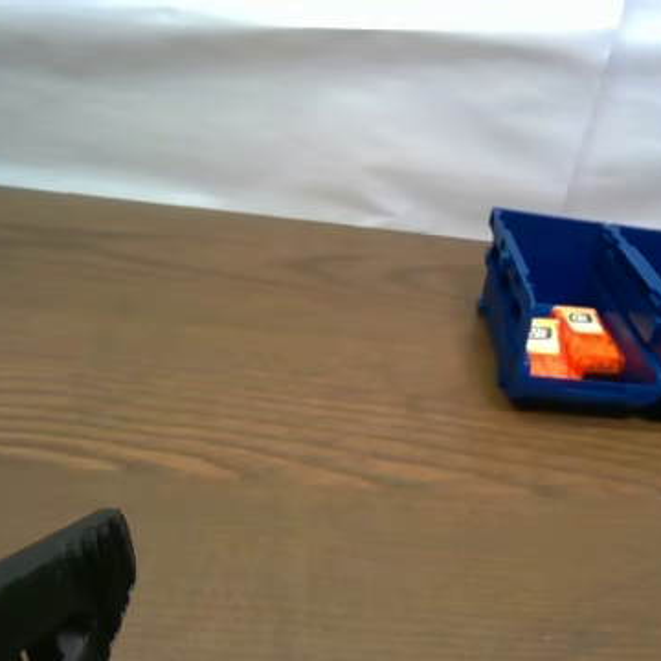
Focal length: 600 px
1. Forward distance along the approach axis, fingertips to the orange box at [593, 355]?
283 millimetres.
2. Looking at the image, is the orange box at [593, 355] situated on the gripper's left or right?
Right.
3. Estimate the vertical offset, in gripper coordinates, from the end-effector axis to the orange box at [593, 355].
Down 116 millimetres.
